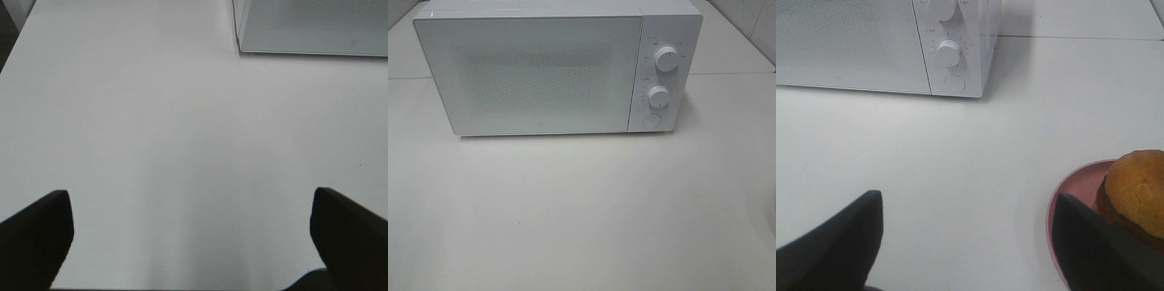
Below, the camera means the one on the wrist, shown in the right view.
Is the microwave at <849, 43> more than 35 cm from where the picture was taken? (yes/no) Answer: yes
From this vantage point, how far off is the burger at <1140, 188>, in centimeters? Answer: I'd say 27.6 cm.
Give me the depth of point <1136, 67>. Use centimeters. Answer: The camera is 57.5 cm from point <1136, 67>.
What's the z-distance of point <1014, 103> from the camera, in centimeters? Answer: I'd say 53.3 cm.
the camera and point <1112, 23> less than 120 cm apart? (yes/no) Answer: yes
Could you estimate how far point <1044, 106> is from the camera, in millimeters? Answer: Point <1044, 106> sits about 521 mm away.
